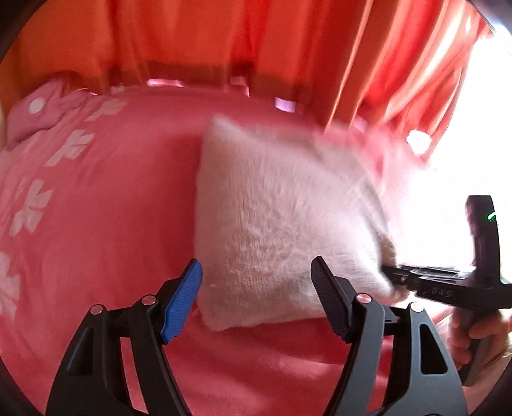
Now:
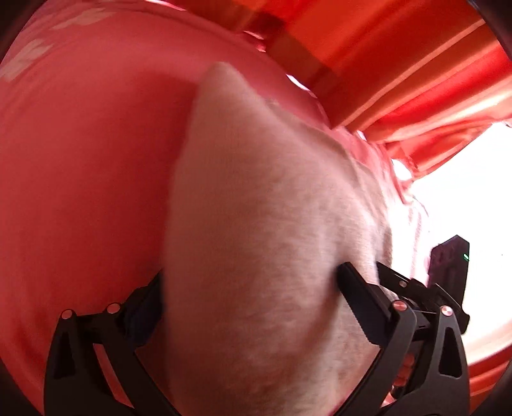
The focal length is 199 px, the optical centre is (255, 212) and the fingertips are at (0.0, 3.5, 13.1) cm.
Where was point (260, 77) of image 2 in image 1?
[249, 116]
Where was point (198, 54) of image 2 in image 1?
[200, 115]
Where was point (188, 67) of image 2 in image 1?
[196, 126]
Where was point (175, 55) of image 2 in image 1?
[184, 121]
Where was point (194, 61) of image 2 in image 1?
[198, 120]
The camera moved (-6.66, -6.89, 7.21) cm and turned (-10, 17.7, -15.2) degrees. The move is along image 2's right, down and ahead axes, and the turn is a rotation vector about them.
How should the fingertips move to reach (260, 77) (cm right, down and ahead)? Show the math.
Match in image 1: (249, 116)
Lens distortion: significant, but it mostly cancels in the depth
Corrected for the turn = (249, 116) rotated by (10, -17.7, 15.2) degrees = (217, 57)
Parallax in x = 217 - 260 = -43 px
Pixels from centre = 217 - 255 = -38 px
Depth = (focal length × move right - pixels from centre × move ahead) / parallax = (199 × (-6.66) - (-38) × 7.21) / (-43) = (-1325.34 - (-273.98)) / (-43) = -1051.36 / (-43) = 24.5 cm
Right of the camera ≈ 0.7 cm
Down from the camera ≈ -19.9 cm
Offset = (right, down, depth) - fingertips = (0.7, -19.9, 24.5) - (0.0, 3.5, 13.1) = (0.7, -23.4, 11.4) cm
Between the fingers? no
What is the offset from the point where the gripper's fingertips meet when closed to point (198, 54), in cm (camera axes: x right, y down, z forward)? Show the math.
Match in image 1: (200, 115)
Lens distortion: too large to triangulate
Estimated depth ≈ 18.2 cm
Right of the camera ≈ -7.2 cm
Down from the camera ≈ -19.8 cm
Offset = (right, down, depth) - fingertips = (-7.2, -19.8, 18.2) - (0.0, 3.5, 13.1) = (-7.2, -23.3, 5.1) cm
Between the fingers? no
